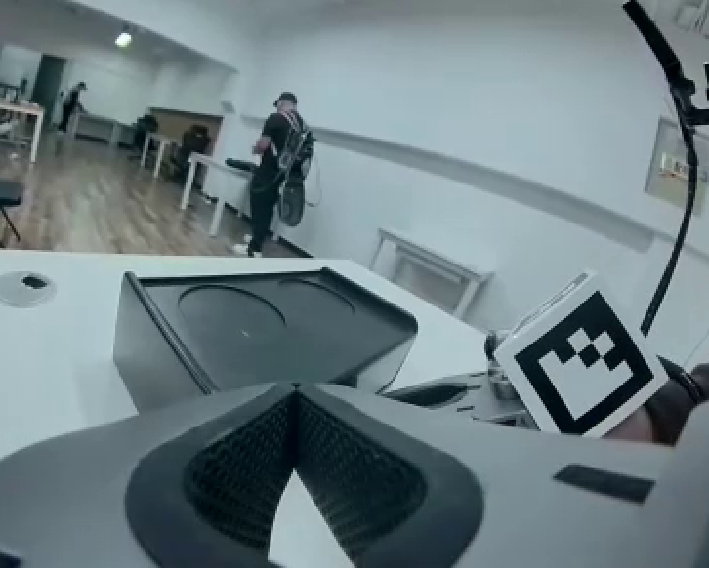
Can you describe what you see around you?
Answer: I'm at a white table with a dark, box-like object on it that has round outlines on its top, and a cube with a black-and-white square marker is to the right. Beyond the table is a large room with white walls, a wood-look floor and more tables. Two people are standing in the background, and the nearer one has a backpack on.
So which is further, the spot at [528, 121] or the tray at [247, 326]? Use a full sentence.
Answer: Given the spot at [528, 121] and the tray at [247, 326], the farther one from the lens is the spot at [528, 121].
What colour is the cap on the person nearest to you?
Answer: Black or very dark.
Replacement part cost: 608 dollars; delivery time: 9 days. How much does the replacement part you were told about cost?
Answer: The replacement part costs 608 dollars.
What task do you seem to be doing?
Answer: I seem to be getting ready to handle the dark object on the table, though the exact task isn't clear.
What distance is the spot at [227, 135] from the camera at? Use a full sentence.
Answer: The range from the camera to the spot at [227, 135] is 12.6 ft.
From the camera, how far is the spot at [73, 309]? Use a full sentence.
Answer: The distance between the camera and the spot at [73, 309] comes out to 0.7 ft.
